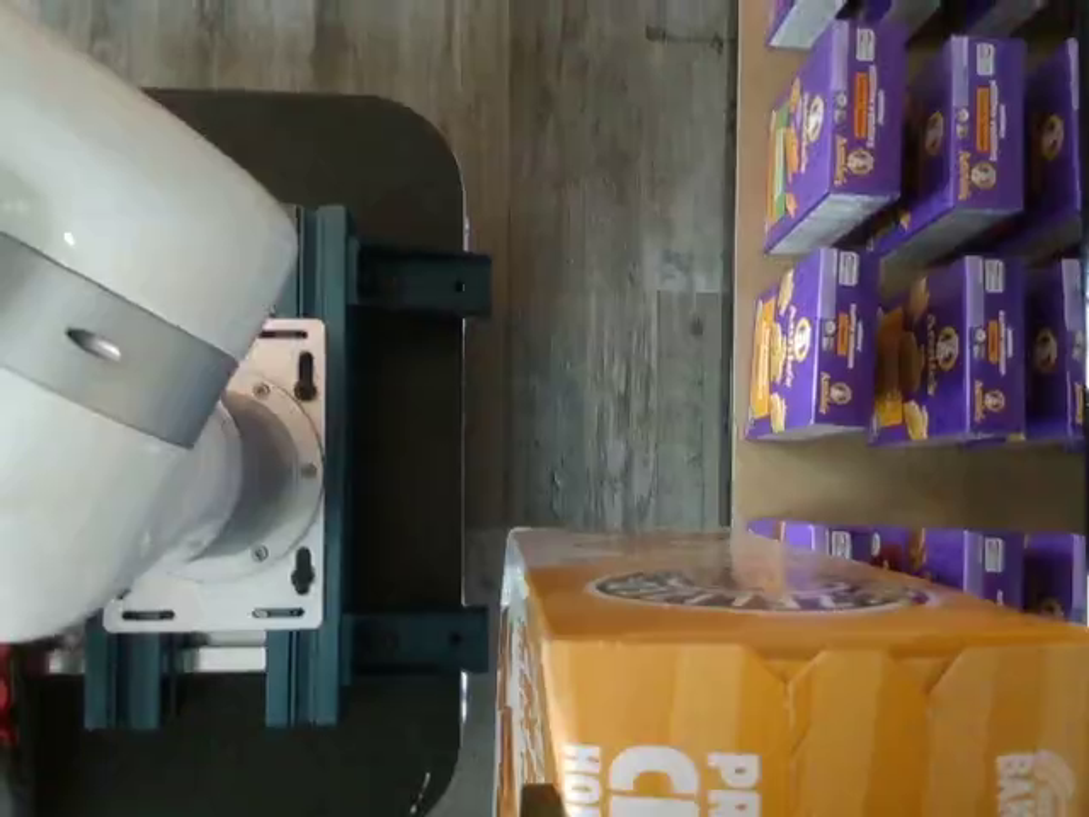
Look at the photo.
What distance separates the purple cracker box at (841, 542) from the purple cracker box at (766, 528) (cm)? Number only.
13.7
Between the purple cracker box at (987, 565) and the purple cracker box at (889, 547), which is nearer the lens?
purple cracker box at (987, 565)
